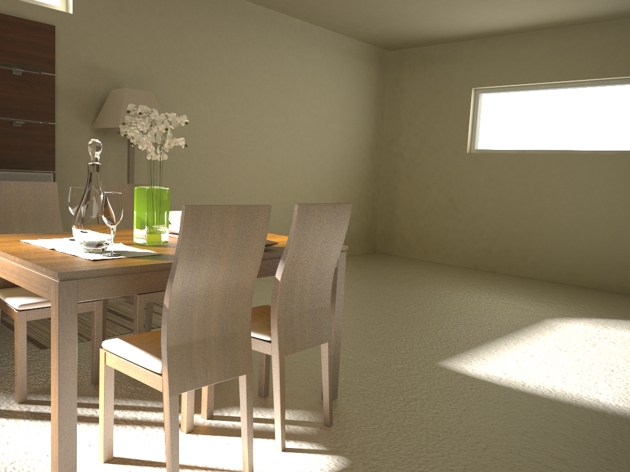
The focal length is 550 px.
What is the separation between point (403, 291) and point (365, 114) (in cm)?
315

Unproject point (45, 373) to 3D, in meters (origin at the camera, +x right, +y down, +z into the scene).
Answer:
(-1.44, 0.74, 2.92)

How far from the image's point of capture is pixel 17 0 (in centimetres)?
435

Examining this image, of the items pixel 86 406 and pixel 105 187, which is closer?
pixel 86 406

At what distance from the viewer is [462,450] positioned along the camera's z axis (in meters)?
2.32

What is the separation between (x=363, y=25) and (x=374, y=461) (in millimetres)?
5728

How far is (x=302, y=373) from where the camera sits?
3.12m

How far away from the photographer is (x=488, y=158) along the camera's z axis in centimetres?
705

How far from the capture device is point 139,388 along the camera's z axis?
279 centimetres

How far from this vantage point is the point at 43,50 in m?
4.49

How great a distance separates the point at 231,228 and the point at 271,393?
1309 millimetres

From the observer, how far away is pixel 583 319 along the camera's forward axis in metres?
4.79

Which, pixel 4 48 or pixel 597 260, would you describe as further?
pixel 597 260

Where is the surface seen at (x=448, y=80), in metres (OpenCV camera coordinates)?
(1.80, -2.10, 7.38)

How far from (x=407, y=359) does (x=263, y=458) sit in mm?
1511

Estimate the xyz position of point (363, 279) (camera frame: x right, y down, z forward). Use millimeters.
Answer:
(542, 487, 6125)

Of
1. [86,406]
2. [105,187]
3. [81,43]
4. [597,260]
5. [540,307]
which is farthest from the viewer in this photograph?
[597,260]

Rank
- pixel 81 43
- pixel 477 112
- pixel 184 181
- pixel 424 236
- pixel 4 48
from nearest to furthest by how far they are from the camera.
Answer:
pixel 4 48, pixel 81 43, pixel 184 181, pixel 477 112, pixel 424 236

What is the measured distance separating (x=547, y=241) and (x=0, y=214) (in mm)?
5825

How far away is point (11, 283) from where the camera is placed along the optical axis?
2819 mm

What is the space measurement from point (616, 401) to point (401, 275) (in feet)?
11.9

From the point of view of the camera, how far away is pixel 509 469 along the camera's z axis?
2.18 metres

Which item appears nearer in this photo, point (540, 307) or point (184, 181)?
point (540, 307)
